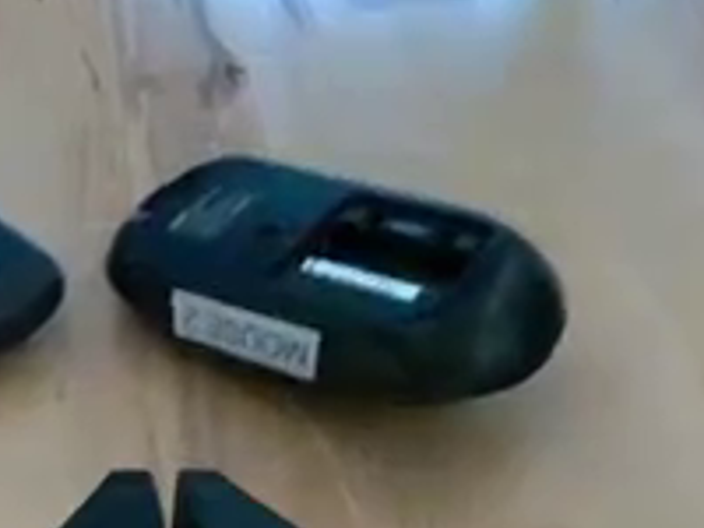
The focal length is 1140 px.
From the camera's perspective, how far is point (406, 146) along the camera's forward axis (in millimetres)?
359

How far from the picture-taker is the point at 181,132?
36.2cm

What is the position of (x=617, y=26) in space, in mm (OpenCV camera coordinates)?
(84, -78, 415)

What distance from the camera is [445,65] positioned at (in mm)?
395

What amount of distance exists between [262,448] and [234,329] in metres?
0.03

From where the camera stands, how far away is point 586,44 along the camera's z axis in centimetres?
40.5

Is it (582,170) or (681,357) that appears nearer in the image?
(681,357)

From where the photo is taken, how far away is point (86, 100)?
37.5cm

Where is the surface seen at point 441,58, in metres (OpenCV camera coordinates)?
(0.027, -0.067, 0.399)

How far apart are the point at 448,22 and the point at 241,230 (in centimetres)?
15.9

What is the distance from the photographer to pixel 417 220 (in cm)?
28.4

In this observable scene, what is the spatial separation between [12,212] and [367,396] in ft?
0.42

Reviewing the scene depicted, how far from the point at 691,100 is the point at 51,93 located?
19.9cm

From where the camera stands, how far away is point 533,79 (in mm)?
388

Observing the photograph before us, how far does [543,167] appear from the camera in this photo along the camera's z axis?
35.3 centimetres

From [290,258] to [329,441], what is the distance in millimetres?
44

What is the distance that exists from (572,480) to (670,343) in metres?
0.05

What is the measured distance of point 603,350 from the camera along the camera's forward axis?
0.29 meters

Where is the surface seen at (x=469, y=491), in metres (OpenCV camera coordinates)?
(0.024, 0.049, 0.258)
